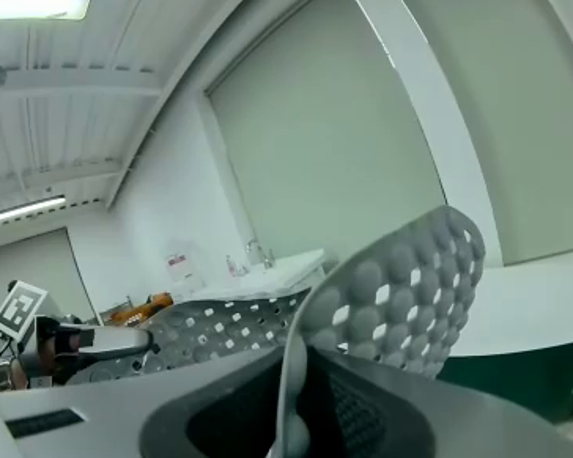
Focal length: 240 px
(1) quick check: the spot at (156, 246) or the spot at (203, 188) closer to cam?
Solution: the spot at (203, 188)
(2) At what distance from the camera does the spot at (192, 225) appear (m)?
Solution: about 2.48 metres
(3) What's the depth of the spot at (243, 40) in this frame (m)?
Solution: about 1.61 metres
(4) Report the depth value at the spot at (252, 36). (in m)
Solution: about 1.60 metres
